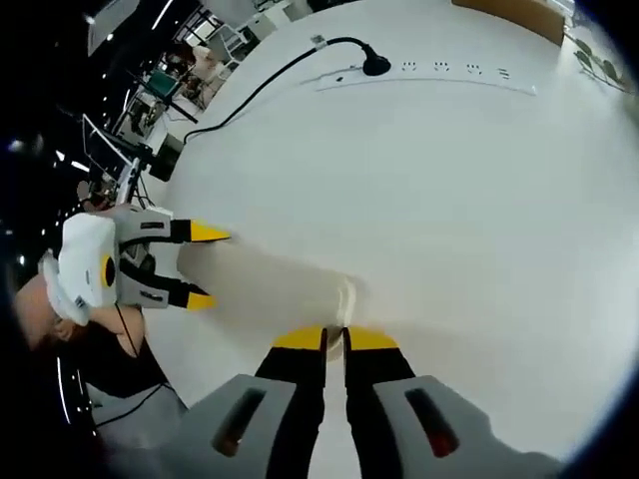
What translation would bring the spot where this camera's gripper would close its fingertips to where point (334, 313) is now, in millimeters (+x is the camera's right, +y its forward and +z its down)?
(-8, 8, -1)

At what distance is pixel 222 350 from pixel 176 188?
0.394m

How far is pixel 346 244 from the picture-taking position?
0.172 metres

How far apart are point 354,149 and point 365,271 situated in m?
0.118

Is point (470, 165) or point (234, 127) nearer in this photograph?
point (470, 165)

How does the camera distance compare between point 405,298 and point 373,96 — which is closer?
point 405,298

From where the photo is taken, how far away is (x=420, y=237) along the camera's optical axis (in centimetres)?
14.8

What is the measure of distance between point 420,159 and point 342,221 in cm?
8.8

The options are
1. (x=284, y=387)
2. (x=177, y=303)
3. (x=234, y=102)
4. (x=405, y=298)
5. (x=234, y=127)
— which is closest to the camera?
(x=284, y=387)

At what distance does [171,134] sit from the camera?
1346mm

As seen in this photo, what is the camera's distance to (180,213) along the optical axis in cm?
34.3

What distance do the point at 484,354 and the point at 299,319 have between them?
0.470ft

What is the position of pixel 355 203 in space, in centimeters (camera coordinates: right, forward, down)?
(2.2, 17.8, -2.6)

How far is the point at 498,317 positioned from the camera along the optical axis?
10.4cm

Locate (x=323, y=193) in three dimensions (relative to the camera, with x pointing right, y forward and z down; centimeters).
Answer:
(-0.6, 19.6, -3.8)

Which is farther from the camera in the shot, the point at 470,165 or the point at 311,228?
the point at 311,228

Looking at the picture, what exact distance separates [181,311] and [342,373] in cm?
28.4

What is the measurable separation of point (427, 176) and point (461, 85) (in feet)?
0.453

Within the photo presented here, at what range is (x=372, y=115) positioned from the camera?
19.7 centimetres

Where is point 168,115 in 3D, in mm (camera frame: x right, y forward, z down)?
(-1459, 1249, -1063)

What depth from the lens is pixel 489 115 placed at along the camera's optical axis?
0.139m

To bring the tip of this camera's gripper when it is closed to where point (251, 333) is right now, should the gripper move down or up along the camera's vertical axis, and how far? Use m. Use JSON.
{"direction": "down", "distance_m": 0.048}

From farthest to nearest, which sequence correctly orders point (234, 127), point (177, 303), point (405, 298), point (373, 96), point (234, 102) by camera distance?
1. point (234, 102)
2. point (234, 127)
3. point (373, 96)
4. point (177, 303)
5. point (405, 298)

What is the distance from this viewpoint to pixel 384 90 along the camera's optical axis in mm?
200

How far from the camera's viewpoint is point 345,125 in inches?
8.21

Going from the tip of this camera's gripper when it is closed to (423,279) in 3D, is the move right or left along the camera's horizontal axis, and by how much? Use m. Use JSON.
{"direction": "right", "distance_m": 0.056}

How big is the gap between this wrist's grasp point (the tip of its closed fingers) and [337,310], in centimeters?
1.0
